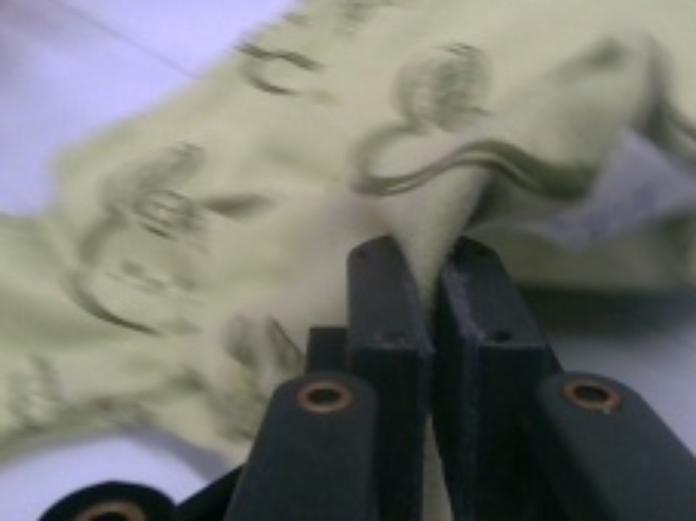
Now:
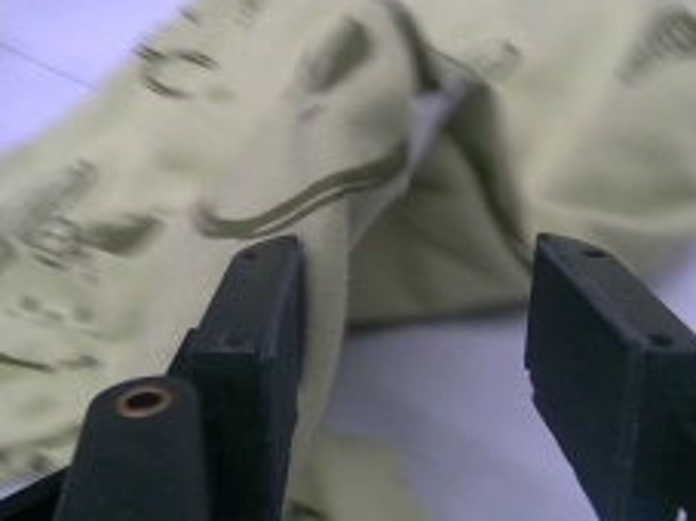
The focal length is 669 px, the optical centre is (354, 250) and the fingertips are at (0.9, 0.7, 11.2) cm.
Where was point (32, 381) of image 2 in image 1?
[136, 341]
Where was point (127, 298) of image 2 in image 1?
[229, 273]
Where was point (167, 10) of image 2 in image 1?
[267, 12]
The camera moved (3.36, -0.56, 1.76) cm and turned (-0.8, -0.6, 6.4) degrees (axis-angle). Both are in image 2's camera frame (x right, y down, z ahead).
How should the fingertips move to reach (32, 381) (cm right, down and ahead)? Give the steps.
Match in image 1: (136, 341)
Lens distortion: small
Without the rotation = (136, 341) rotated by (0.8, 0.6, -6.4) degrees = (155, 354)
Parallax in x = 155 - 32 = 123 px
Pixels from centre = 155 - 354 = -199 px
Depth = (focal length * move right - pixels from centre * move ahead) / parallax = (669 * 3.36 - (-199) * 1.76) / 123 = (2247.84 - (-350.24)) / 123 = 2598.08 / 123 = 21.1 cm
Right of the camera = (x - centre x) * depth / focal length = (32 - 354) * 21.1 / 669 = -10.2 cm
Down from the camera = (y - centre y) * depth / focal length = (381 - 250) * 21.1 / 669 = 4.1 cm
From the fingertips = (right, down, depth) - fingertips = (-10.2, 4.1, 21.1) - (0.9, 0.7, 11.2) = (-11.1, 3.4, 9.9) cm
Between the fingers? no
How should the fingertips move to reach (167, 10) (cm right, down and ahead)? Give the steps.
Match in image 1: (267, 12)
Lens distortion: small
Without the rotation = (267, 12) rotated by (0.8, 0.6, -6.4) degrees = (247, 13)
Parallax in x = 247 - 167 = 80 px
Pixels from centre = 247 - 354 = -107 px
Depth = (focal length * move right - pixels from centre * move ahead) / parallax = (669 * 3.36 - (-107) * 1.76) / 80 = (2247.84 - (-188.32)) / 80 = 2436.16 / 80 = 30.5 cm
Right of the camera = (x - centre x) * depth / focal length = (167 - 354) * 30.5 / 669 = -8.5 cm
Down from the camera = (y - centre y) * depth / focal length = (10 - 250) * 30.5 / 669 = -10.9 cm
From the fingertips = (right, down, depth) - fingertips = (-8.5, -10.9, 30.5) - (0.9, 0.7, 11.2) = (-9.4, -11.6, 19.3) cm
Between the fingers? no
